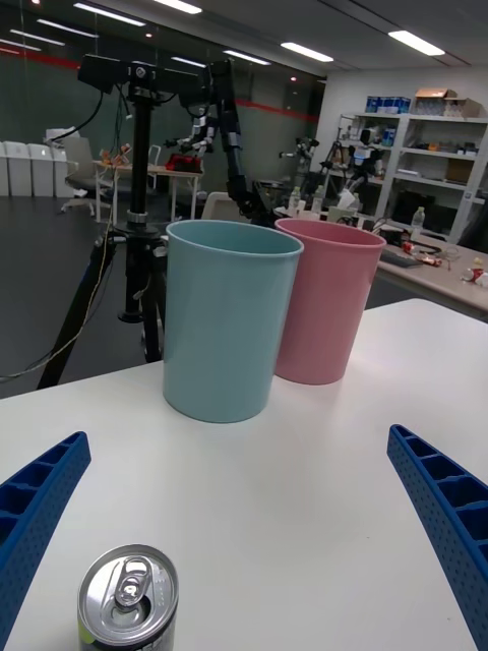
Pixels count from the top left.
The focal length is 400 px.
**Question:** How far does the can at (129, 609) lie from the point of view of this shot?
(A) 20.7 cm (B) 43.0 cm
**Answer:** (A)

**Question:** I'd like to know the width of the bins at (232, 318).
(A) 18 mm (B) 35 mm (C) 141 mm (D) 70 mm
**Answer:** (C)

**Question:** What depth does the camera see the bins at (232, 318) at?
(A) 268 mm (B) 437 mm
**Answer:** (B)

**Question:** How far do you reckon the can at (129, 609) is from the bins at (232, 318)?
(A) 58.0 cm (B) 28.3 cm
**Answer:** (B)

